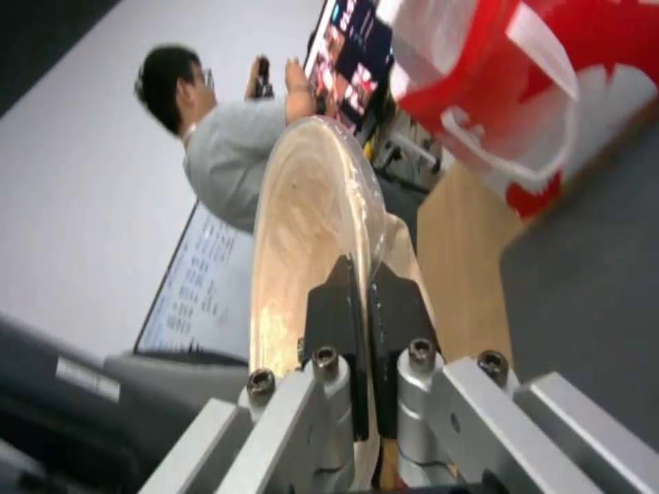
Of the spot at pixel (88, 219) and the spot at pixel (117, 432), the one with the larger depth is the spot at pixel (88, 219).
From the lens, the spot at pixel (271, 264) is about 218 millimetres away.
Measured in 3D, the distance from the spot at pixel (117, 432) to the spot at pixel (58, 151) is 3031 millimetres.
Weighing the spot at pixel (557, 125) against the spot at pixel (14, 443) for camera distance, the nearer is the spot at pixel (557, 125).
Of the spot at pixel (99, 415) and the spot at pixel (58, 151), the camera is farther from the spot at pixel (58, 151).
